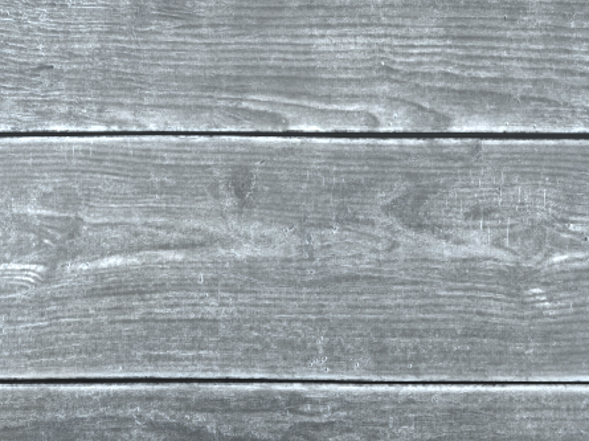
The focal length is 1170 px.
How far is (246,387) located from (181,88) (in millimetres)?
215

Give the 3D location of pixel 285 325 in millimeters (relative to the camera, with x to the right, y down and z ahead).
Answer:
(-6, 72, 842)

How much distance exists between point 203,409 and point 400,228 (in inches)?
7.4

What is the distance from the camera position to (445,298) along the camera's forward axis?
840mm

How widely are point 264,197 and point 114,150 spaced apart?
0.11 metres

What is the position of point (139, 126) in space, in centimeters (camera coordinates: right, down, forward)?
(-11, -7, 84)

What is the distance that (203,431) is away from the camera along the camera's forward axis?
2.77ft

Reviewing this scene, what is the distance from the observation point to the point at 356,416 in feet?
2.77

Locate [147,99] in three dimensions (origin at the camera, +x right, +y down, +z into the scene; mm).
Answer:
(-106, -87, 838)

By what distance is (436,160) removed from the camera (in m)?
0.84

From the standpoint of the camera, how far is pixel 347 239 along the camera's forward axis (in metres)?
0.84

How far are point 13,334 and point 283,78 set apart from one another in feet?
0.86

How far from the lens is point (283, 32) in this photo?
0.84 meters

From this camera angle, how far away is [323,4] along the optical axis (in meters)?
0.83

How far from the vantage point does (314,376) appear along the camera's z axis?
843 millimetres

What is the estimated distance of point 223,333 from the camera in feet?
2.77

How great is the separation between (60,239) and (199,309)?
111 millimetres

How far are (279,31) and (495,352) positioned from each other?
0.90 ft
